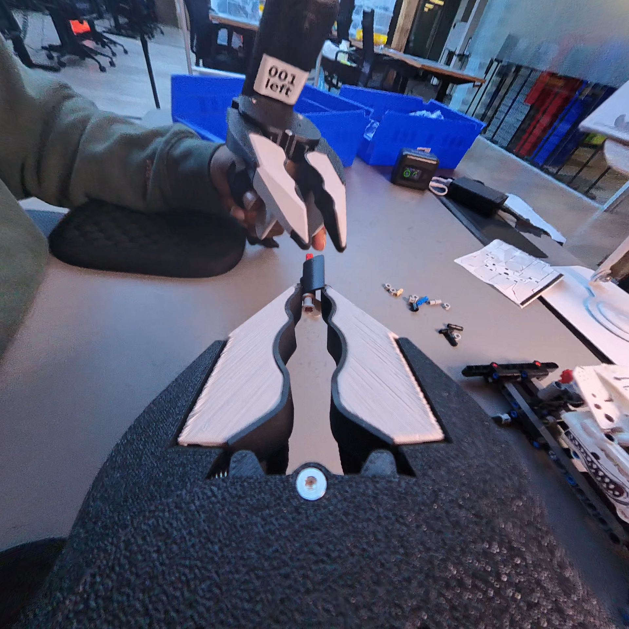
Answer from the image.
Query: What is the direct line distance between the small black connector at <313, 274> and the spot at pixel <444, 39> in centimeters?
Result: About 731.9 cm
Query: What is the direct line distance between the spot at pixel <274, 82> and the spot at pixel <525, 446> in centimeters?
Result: About 35.9 cm
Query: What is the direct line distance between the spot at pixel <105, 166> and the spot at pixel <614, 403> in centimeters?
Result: About 45.7 cm
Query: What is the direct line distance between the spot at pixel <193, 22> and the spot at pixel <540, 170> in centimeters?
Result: About 444.6 cm
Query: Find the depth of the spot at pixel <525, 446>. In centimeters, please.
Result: About 21.2 cm
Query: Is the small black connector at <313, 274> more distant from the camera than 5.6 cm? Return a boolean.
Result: True
